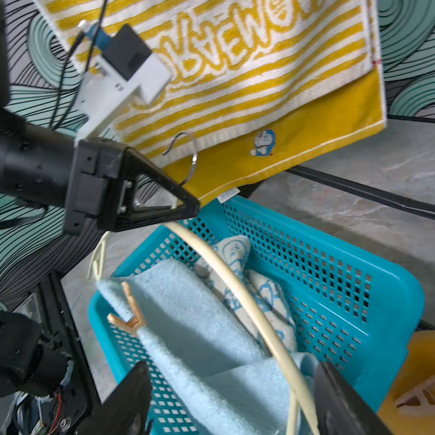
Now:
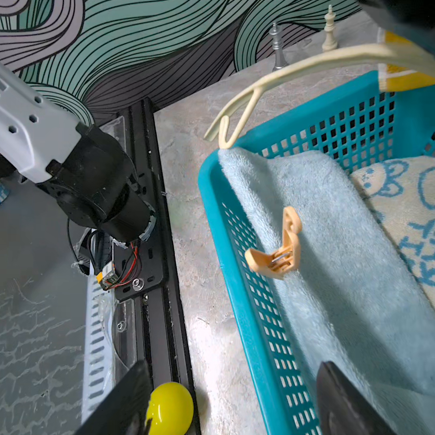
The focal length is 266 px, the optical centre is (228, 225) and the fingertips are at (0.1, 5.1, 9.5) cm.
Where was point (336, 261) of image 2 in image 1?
[179, 319]
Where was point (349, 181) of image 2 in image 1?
[189, 269]
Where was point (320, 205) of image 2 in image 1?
[171, 290]
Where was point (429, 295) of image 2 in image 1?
[237, 315]
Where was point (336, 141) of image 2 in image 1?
[177, 249]
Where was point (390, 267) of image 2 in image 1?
[210, 309]
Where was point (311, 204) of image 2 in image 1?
[166, 292]
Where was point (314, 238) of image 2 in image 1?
[167, 310]
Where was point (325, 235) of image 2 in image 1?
[173, 307]
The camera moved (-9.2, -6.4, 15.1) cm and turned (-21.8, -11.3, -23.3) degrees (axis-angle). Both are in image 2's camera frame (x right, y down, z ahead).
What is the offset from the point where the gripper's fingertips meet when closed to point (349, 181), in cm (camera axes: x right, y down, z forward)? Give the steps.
In image 1: (189, 269)
Lens distortion: small
With the camera's turn undone = (189, 269) rotated by (21.8, 11.3, 23.3) degrees = (247, 160)
Parallax in x = 247 - 349 = -102 px
Pixels from centre = 247 - 228 = 19 px
Depth = (focal length × move right - pixels from centre × move ahead) / parallax = (266 × (-9.2) - 19 × 15.1) / (-102) = (-2447.2 - 286.9) / (-102) = -2734.1 / (-102) = 26.8 cm
Right of the camera ≈ 12.2 cm
Down from the camera ≈ -4.2 cm
Offset = (right, down, depth) - fingertips = (12.2, -4.2, 26.8) - (0.1, 5.1, 9.5) = (12.1, -9.3, 17.3) cm
Between the fingers? no
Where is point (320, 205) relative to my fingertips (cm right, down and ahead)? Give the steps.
In image 1: (171, 290)
Lens distortion: small
With the camera's turn undone = (171, 290) rotated by (21.8, 11.3, 23.3) degrees = (224, 173)
Parallax in x = 224 - 320 = -96 px
Pixels from centre = 224 - 228 = -4 px
Depth = (focal length × move right - pixels from centre × move ahead) / parallax = (266 × (-9.2) - (-4) × 15.1) / (-96) = (-2447.2 - (-60.4)) / (-96) = -2386.8 / (-96) = 24.9 cm
Right of the camera ≈ 8.6 cm
Down from the camera ≈ -1.7 cm
Offset = (right, down, depth) - fingertips = (8.6, -1.7, 24.9) - (0.1, 5.1, 9.5) = (8.5, -6.8, 15.4) cm
Between the fingers? no
